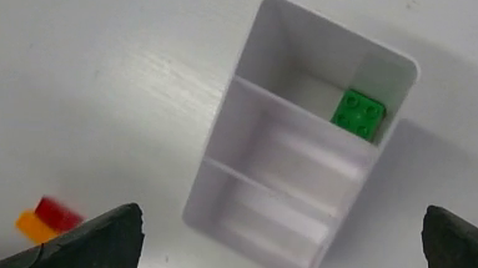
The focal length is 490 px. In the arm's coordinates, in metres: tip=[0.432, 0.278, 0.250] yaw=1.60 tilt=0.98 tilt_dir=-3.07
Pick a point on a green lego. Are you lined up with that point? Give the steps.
Green lego: pixel (360, 112)
Spot straight below the gripper: (316, 210)
Offset right in the picture ≈ 0.033 m
Offset up in the picture ≈ 0.072 m
Picture right, in the arm's axes = (cos(yaw), sin(yaw)) = (cos(1.60), sin(1.60)) = (-0.029, 1.000)
Picture up, in the arm's axes = (-sin(yaw), cos(yaw)) = (-1.000, -0.029)
Move = offset right * picture right + offset up * picture up = 0.033 * (-0.029, 1.000) + 0.072 * (-1.000, -0.029) = (-0.073, 0.031) m
Target = tip + move = (0.432, 0.278) + (-0.073, 0.031) = (0.359, 0.309) m
Distance to move = sqrt((-0.073)^2 + 0.031^2) = 0.079 m
Lined up (within 0.02 m)? 0.079 >= 0.02, so no
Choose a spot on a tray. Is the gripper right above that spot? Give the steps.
Tray: pixel (227, 115)
Spot straight below the gripper: (316, 210)
Offset right in the picture ≈ -0.050 m
Offset up in the picture ≈ 0.058 m
Picture right, in the arm's axes = (cos(yaw), sin(yaw)) = (cos(1.60), sin(1.60)) = (-0.029, 1.000)
Picture up, in the arm's axes = (-sin(yaw), cos(yaw)) = (-1.000, -0.029)
Move = offset right * picture right + offset up * picture up = -0.050 * (-0.029, 1.000) + 0.058 * (-1.000, -0.029) = (-0.057, -0.052) m
Target = tip + move = (0.432, 0.278) + (-0.057, -0.052) = (0.375, 0.226) m
Distance to move = sqrt((-0.057)^2 + (-0.052)^2) = 0.077 m
Lined up (within 0.02 m)? 0.077 >= 0.02, so no
